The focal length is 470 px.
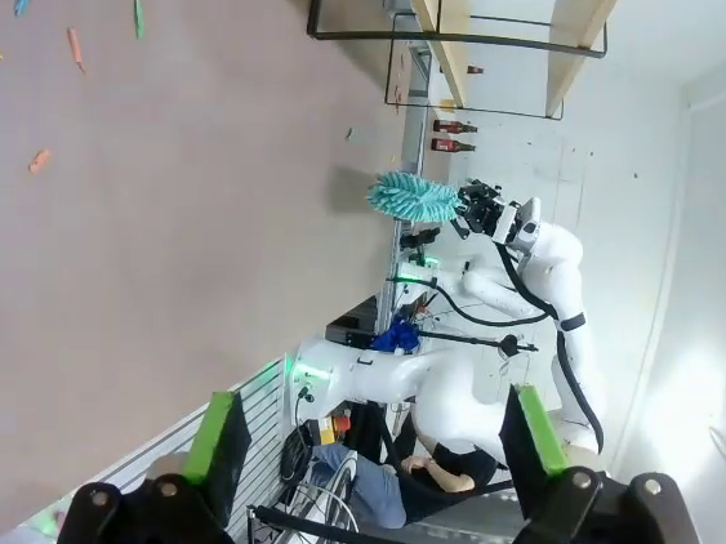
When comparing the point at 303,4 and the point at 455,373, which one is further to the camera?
the point at 455,373

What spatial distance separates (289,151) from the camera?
550 mm

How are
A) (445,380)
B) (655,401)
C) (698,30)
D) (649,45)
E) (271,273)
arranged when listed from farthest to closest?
(655,401) → (649,45) → (698,30) → (445,380) → (271,273)

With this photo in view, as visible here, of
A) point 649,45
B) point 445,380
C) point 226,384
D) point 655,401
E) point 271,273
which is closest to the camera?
point 226,384

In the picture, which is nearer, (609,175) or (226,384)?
(226,384)

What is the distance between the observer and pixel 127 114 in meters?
0.290

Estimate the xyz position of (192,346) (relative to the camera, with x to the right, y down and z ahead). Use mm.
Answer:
(-160, 69, 416)

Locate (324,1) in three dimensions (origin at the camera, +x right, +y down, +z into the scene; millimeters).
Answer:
(-53, -365, 560)

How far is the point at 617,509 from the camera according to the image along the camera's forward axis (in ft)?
0.277

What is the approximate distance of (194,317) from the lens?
1.356ft

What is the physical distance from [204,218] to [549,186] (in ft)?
8.953

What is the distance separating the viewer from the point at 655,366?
8.601 feet

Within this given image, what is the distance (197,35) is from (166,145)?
99mm

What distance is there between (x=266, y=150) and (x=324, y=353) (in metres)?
0.612

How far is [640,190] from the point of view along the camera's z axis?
8.491 ft

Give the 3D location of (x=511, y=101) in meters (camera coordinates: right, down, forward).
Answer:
(0.955, -1.104, 2.787)

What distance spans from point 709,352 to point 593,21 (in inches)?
98.24

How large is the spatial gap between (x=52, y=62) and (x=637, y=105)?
10.300ft

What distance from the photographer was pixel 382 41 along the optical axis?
84.3 cm

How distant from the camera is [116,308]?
1.028 feet

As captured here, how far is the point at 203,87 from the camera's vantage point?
366 millimetres

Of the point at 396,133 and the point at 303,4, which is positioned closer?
the point at 303,4

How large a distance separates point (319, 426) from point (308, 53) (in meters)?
0.861
